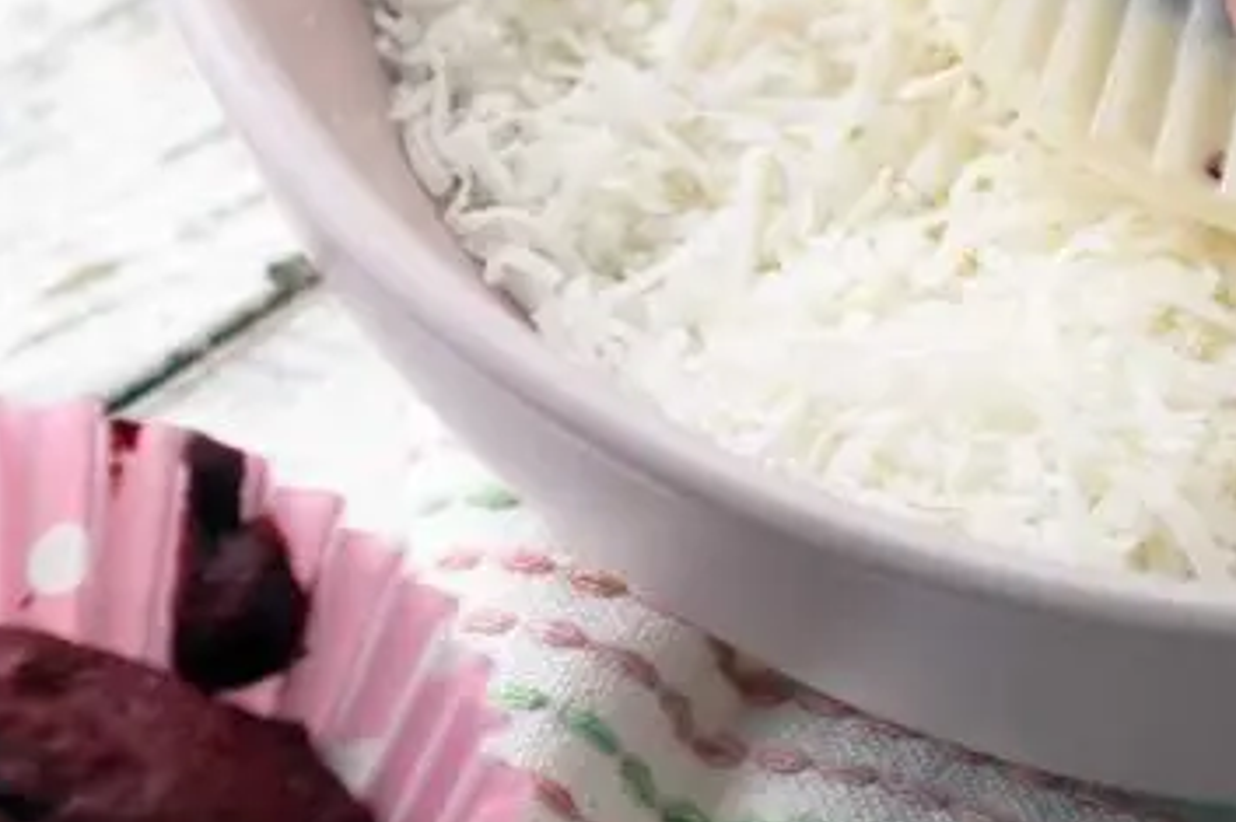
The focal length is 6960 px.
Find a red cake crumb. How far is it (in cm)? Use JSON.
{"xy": [232, 582], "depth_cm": 42.0}
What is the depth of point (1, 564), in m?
0.424
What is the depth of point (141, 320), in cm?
49.5
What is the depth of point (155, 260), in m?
0.500
